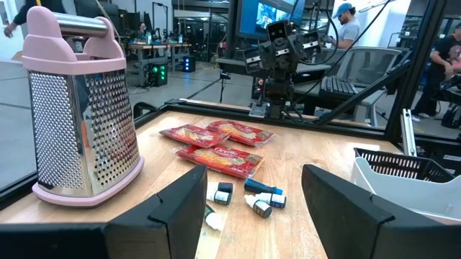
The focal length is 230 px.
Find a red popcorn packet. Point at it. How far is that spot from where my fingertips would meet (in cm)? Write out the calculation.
Where the fingertips would meet: at (254, 172), depth: about 11.0 cm
Red popcorn packet: at (247, 135), depth: about 61.6 cm
Ahead = object depth - fingertip depth = 61.6 - 11.0 = 50.6 cm
Right of the fingertips: about 2.9 cm
Down from the fingertips: about -1.0 cm
Straight-line distance = sqrt(ahead^2 + right^2 + down^2) = sqrt(50.6^2 + 2.9^2 + (-1.0)^2) = 50.7 cm
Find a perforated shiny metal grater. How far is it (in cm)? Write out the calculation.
Location: (90, 162)
Edges: (75, 16), (90, 206)
Apparent size = sqrt((90 - 75)^2 + (206 - 16)^2) = 191 px
Actual size: about 25.4 cm
Distance from the camera = focal length * actual size / apparent size = 230 * 25.4 / 191 = 30.6 cm
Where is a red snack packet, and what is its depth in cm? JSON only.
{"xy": [192, 135], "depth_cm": 56.1}
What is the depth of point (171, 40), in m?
4.67
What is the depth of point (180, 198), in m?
0.07
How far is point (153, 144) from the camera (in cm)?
54.6
